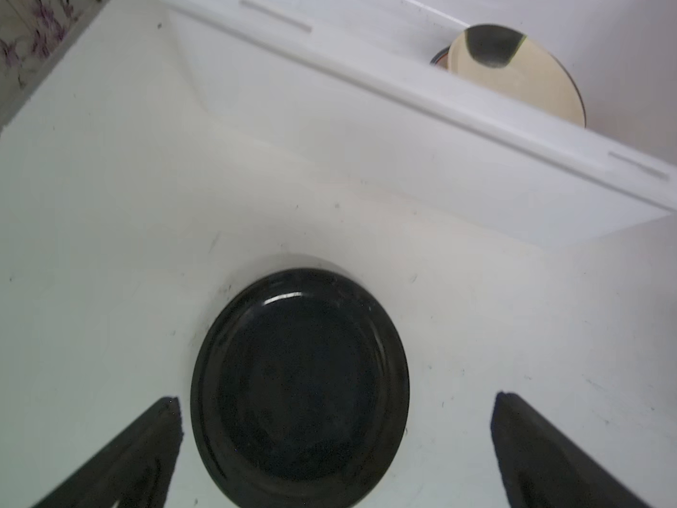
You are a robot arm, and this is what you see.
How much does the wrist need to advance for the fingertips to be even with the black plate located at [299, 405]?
92 mm
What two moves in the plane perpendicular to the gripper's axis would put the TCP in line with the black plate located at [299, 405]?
Left 27 mm; down 118 mm
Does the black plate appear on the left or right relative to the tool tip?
Left
